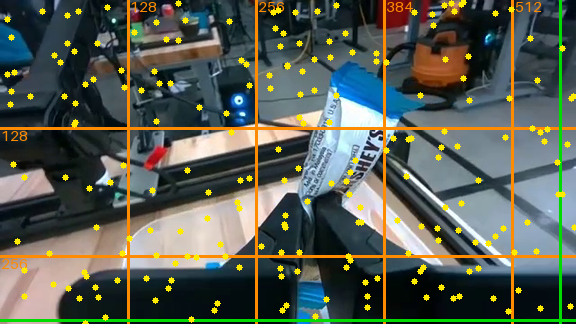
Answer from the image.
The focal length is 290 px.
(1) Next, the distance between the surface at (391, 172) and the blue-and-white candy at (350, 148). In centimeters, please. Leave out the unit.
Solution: 29.4
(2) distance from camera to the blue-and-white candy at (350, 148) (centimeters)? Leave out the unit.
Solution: 9.6
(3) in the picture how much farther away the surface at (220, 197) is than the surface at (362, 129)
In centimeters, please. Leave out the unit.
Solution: 28.4
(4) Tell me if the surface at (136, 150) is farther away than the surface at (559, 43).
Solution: No.
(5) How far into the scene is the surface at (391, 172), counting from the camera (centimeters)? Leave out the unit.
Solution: 36.8
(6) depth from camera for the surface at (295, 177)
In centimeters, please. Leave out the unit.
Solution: 40.0
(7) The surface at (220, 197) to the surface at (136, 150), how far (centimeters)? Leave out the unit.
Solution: 18.0
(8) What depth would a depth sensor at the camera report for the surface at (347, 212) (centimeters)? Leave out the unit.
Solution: 8.8
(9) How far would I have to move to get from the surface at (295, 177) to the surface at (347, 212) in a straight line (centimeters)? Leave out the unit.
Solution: 31.2
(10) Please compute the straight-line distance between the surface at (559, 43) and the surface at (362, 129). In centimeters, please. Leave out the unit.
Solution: 306.9
